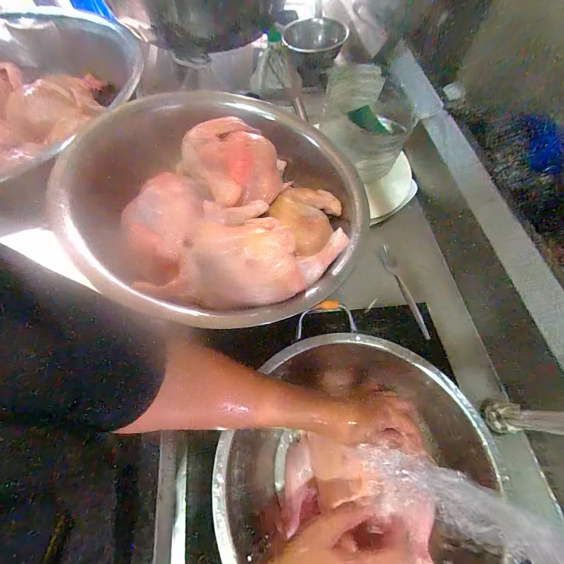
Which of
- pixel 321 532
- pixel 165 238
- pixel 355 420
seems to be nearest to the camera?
pixel 321 532

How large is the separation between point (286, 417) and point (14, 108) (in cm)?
83.4

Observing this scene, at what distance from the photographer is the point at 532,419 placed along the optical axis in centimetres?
44.6

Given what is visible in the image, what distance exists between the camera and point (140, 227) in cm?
42.2

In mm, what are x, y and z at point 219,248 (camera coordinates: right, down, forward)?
(-71, -38, 335)

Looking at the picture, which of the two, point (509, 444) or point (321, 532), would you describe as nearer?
point (321, 532)

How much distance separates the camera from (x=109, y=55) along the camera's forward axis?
653 mm

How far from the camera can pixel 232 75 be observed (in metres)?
0.845

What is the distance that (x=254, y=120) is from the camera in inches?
20.54

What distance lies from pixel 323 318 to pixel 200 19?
0.696m

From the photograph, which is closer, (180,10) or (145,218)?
(145,218)

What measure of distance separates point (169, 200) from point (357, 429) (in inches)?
16.29

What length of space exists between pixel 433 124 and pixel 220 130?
0.393 meters

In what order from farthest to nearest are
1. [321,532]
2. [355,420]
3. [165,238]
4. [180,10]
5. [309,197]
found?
[180,10], [309,197], [165,238], [355,420], [321,532]

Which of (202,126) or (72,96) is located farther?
(72,96)

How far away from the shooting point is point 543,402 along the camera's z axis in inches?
17.60

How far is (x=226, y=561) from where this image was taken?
0.323m

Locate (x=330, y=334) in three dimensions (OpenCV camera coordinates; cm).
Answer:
(7.8, 8.3, 47.0)

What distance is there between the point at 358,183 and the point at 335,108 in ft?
0.573

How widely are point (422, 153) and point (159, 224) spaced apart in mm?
495

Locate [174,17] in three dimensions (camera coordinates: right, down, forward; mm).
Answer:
(-245, -603, 672)

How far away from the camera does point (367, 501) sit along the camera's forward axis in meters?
0.359

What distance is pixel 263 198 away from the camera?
1.368ft
